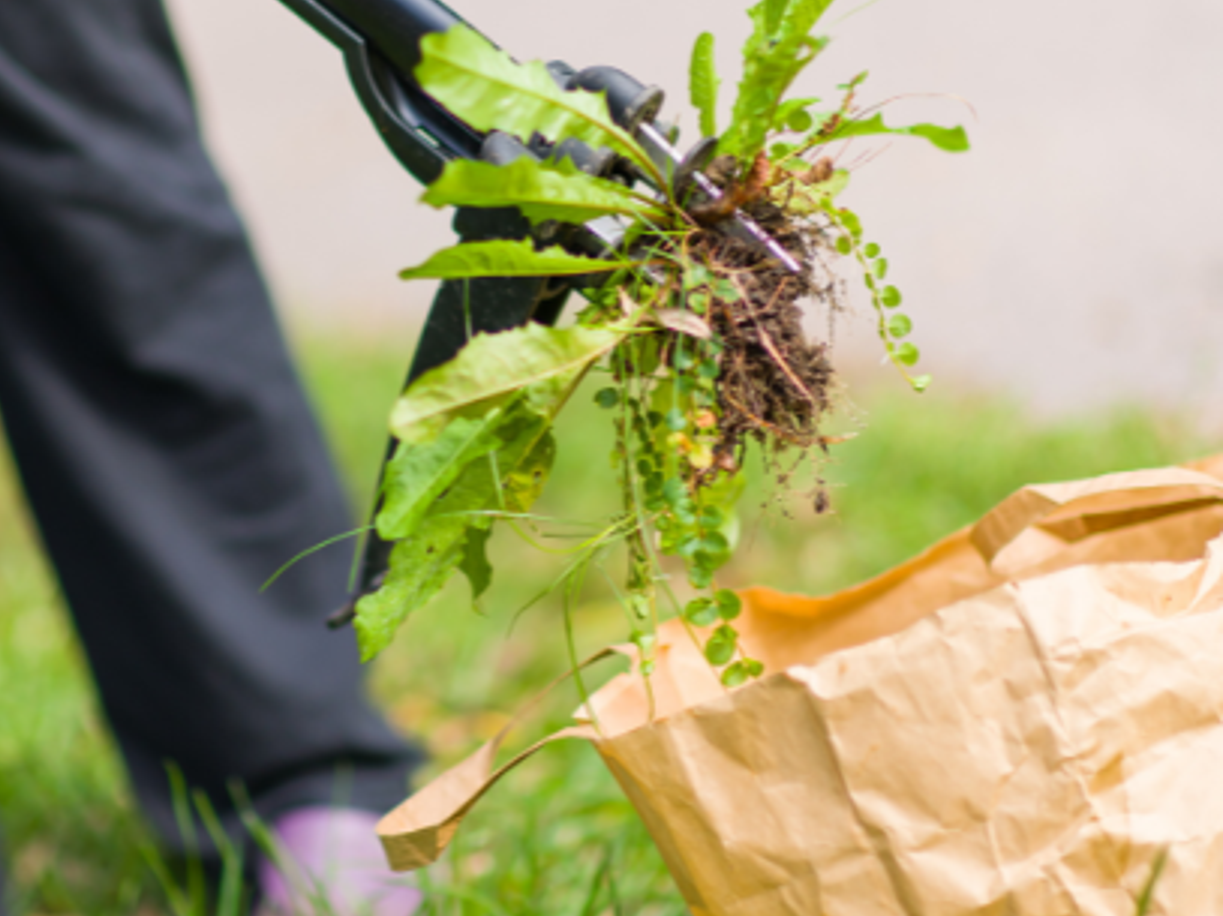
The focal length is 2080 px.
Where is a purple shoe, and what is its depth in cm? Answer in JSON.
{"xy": [329, 878], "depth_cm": 121.3}
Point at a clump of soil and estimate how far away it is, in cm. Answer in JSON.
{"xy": [767, 322], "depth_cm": 85.5}
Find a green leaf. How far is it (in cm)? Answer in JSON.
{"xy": [794, 4], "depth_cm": 85.9}
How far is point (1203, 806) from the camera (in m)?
0.82
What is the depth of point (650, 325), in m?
0.85
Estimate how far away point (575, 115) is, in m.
0.84
